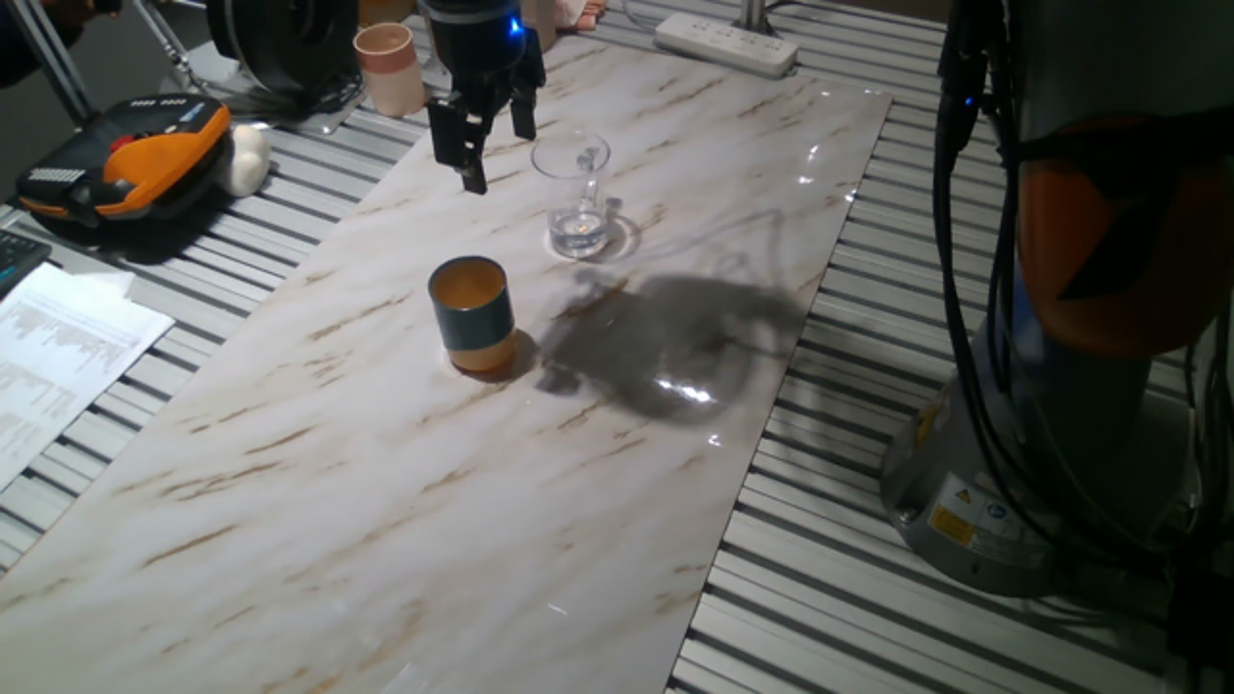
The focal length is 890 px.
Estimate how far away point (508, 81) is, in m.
0.773
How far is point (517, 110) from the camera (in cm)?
83.9
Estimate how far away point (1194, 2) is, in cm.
42.7
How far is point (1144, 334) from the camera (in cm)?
49.1
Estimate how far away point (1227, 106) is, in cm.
44.1
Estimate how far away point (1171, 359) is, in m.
0.498
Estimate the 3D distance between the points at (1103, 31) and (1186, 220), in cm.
10.6
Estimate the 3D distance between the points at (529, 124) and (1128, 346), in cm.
55.0
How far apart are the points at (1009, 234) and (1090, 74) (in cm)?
10.5
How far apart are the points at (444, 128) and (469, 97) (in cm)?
3.3
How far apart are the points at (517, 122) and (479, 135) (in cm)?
9.7
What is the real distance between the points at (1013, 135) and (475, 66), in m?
0.416
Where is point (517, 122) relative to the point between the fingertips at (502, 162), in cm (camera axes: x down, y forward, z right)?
-4.2, 1.6, 1.3
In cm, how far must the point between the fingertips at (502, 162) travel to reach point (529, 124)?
4.7
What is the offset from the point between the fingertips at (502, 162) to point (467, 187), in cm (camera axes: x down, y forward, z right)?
3.1, -4.0, -2.6
